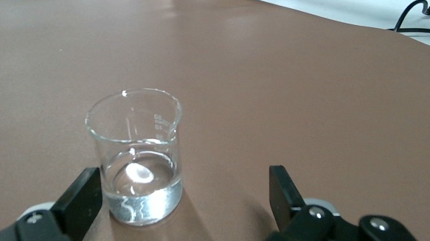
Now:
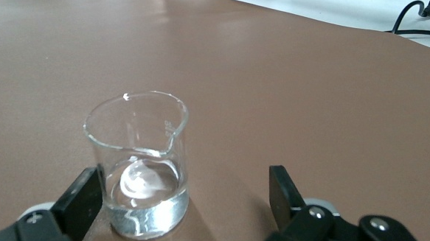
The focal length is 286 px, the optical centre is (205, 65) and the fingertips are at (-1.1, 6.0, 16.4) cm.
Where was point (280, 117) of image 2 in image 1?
[281, 111]
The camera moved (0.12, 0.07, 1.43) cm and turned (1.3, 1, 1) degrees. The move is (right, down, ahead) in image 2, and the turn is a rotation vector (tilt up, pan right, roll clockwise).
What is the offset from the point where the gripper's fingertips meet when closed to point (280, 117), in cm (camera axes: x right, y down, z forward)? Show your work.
Same point in image 1: (281, 111)
Lens distortion: small
Without the rotation = (281, 111) rotated by (-1.3, -1, -1) degrees = (277, 116)
Shift in x = 277 - 280 = -3 px, too small to triangulate
Estimated depth ~ 23.4 cm
Right of the camera = (x - centre x) * depth / focal length = (280 - 205) * 23.4 / 286 = 6.1 cm
Down from the camera = (y - centre y) * depth / focal length = (117 - 65) * 23.4 / 286 = 4.3 cm
Offset = (right, down, depth) - fingertips = (6.1, 4.3, 23.4) - (-1.1, 6.0, 16.4) = (7.2, -1.7, 7.0) cm
Between the fingers? no
